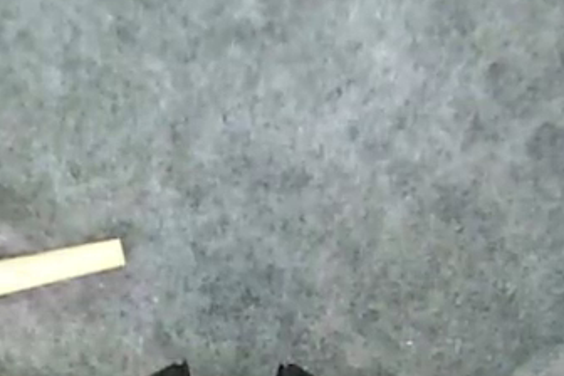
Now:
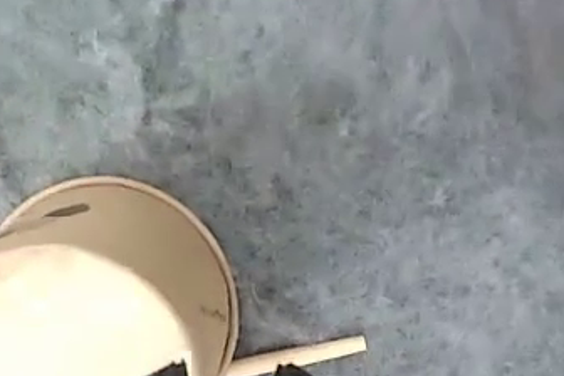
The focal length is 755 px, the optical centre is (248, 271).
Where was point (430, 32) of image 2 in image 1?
out of view
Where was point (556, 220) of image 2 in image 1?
[450, 57]
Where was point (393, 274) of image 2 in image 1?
[177, 145]
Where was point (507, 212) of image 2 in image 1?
[369, 39]
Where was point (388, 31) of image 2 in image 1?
out of view
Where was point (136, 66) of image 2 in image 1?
out of view
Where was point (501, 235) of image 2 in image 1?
[358, 81]
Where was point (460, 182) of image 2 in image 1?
out of view
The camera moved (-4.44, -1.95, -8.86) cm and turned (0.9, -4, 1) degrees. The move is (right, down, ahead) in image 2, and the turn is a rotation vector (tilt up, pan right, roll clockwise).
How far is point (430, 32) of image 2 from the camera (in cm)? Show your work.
In image 1: out of view, so can't triangulate
Depth: about 19.5 cm
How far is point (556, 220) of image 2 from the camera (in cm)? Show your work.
In image 1: (450, 57)
Lens distortion: small
Without the rotation = (450, 57) rotated by (-0.9, 4, -1) degrees = (503, 61)
Parallax in y = 61 - 220 = -159 px
Pixels from centre = 61 - 271 = -210 px
Depth = (focal length * move down - pixels from centre * move ahead) / parallax = (755 * (-1.95) - (-210) * (-8.86)) / (-159) = (-1472.25 - 1860.6) / (-159) = -3332.85 / (-159) = 21.0 cm
